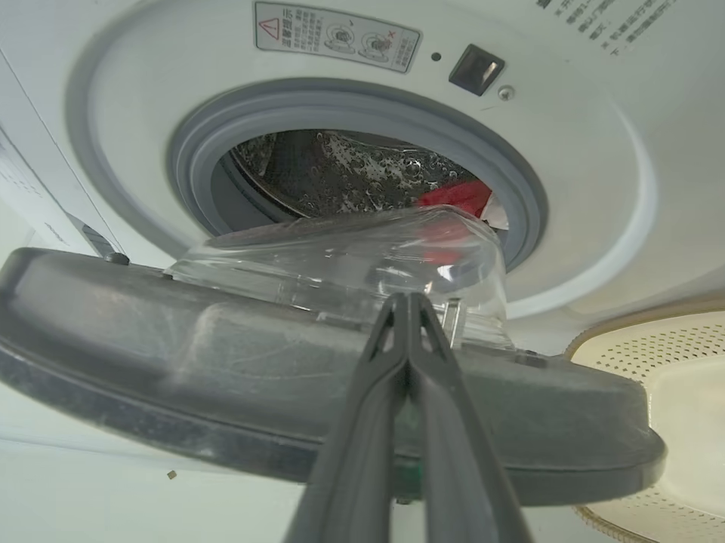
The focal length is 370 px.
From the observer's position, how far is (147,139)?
0.288m

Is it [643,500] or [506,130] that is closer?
[506,130]

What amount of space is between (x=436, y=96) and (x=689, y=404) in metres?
0.450

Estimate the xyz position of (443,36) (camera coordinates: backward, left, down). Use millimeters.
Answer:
(-173, -37, -107)

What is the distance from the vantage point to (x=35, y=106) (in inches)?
10.22

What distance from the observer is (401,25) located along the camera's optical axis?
175mm

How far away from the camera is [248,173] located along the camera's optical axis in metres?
0.407

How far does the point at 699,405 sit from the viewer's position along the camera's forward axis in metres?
0.364

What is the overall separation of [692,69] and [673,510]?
0.455 meters

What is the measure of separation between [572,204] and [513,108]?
0.084 metres

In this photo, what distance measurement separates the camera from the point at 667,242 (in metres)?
0.224

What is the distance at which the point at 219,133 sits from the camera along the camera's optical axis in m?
0.265

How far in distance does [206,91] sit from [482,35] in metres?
0.165

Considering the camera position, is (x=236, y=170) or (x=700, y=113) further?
(x=236, y=170)

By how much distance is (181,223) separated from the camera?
1.276 ft

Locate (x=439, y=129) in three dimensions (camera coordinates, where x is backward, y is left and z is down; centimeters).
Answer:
(-21.5, -4.4, -8.2)

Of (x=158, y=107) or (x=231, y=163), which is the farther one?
(x=231, y=163)
